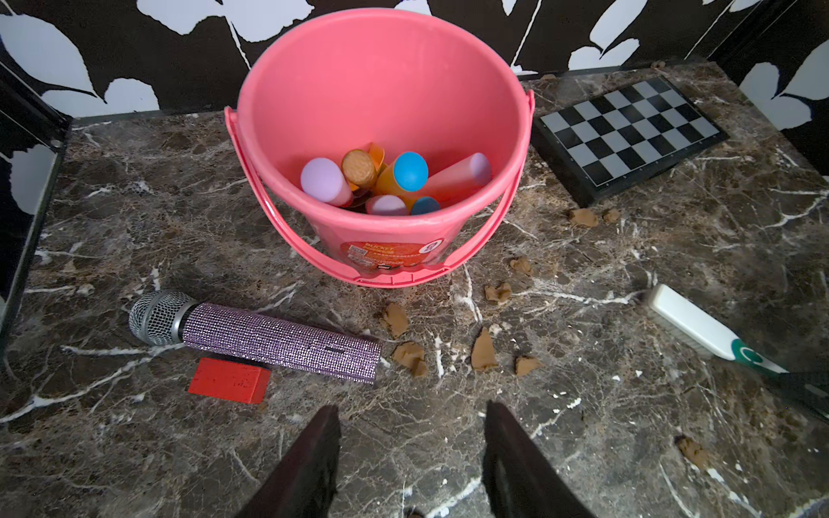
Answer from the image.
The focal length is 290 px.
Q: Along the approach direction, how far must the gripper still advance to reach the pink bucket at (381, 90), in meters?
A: 0.274
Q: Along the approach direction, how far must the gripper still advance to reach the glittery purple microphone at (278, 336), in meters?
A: 0.146
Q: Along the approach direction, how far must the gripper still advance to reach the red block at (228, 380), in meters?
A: 0.123
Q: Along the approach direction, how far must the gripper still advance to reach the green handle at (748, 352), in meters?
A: 0.168
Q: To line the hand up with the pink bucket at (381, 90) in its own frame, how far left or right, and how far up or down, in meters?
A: left: 0.026; up: 0.092
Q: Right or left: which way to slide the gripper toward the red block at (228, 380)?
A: left
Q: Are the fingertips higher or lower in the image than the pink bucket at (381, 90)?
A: lower
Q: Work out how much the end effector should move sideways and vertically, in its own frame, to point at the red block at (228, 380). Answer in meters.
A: left: 0.161; down: 0.129
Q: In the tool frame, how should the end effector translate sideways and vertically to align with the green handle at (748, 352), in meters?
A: right: 0.365; down: 0.143
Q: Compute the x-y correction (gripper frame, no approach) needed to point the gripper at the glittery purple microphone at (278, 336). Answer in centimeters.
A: left: 12.0; down: 10.1
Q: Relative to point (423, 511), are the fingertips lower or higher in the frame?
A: higher
